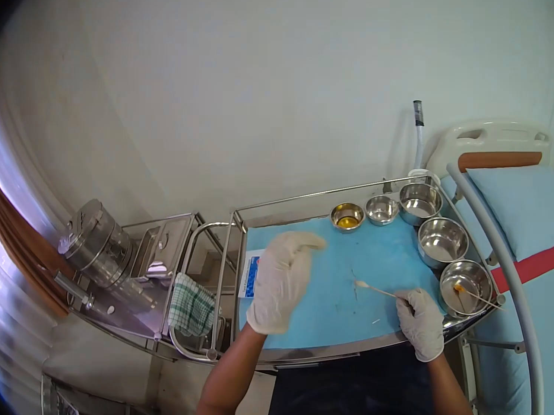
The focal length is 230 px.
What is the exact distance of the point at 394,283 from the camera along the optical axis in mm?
402

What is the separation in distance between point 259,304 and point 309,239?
0.111 meters

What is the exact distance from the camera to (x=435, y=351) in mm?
260

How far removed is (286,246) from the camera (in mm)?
295

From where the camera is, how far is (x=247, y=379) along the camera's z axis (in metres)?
0.282

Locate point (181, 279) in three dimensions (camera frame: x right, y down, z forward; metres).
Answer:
(-0.249, 0.182, 0.528)

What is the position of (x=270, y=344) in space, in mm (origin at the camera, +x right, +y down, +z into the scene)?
(-19, 265, 386)

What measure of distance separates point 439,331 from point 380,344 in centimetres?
11.7

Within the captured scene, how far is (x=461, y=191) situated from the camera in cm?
51.8

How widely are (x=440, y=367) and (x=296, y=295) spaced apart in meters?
0.298

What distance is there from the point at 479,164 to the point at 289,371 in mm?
1046

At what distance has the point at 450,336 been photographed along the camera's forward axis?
44.7cm

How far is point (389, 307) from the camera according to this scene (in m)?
0.381

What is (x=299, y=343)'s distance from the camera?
1.241 ft

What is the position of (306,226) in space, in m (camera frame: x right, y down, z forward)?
(0.076, 0.048, 0.580)

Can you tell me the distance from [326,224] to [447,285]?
33.3cm

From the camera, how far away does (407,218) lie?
0.494 metres
